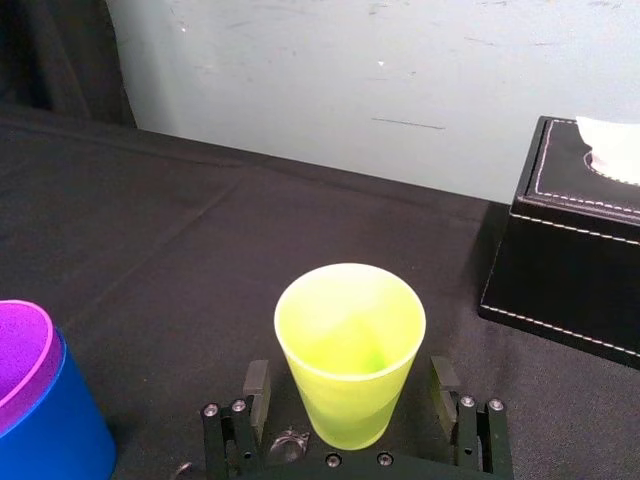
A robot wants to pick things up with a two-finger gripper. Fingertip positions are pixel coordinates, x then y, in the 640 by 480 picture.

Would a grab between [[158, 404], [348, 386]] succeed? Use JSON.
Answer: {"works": false, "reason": "slips"}

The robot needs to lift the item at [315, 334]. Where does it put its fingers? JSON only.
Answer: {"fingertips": [[259, 353], [441, 357]]}

